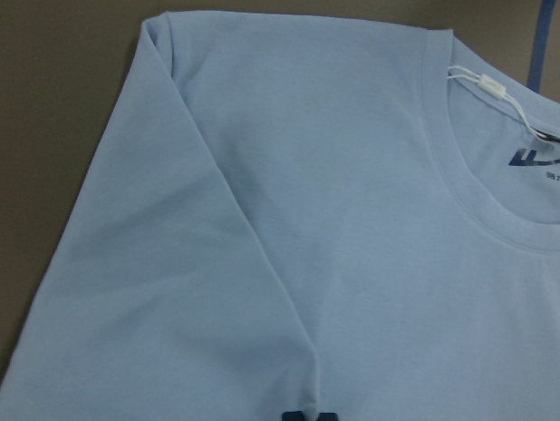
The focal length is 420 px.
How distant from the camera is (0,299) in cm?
18.3

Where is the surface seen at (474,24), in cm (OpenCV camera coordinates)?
(12.0, -11.5, 26.0)

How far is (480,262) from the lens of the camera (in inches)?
9.60

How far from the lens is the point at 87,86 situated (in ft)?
0.66

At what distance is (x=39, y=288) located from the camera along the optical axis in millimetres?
187

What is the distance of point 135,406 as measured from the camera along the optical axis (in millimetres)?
192

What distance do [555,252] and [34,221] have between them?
28.9 cm

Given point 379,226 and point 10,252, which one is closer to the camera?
point 10,252

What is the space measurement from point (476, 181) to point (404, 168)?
4.7cm

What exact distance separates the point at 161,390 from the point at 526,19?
307mm

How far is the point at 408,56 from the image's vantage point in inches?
9.67

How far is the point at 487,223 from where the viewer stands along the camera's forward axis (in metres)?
0.25

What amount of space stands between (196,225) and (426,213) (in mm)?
128

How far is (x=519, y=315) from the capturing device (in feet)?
0.81

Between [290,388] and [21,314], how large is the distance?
12.6cm

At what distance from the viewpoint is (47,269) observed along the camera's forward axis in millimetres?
189

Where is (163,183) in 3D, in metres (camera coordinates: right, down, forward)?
(-0.056, -0.013, 0.205)

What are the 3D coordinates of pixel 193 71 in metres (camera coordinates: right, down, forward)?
(-0.044, -0.071, 0.214)

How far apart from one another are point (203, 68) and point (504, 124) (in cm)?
18.3

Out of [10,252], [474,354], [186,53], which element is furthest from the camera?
[474,354]

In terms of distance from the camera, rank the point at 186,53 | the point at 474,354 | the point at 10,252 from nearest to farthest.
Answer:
the point at 10,252 < the point at 186,53 < the point at 474,354

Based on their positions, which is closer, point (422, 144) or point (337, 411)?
point (337, 411)
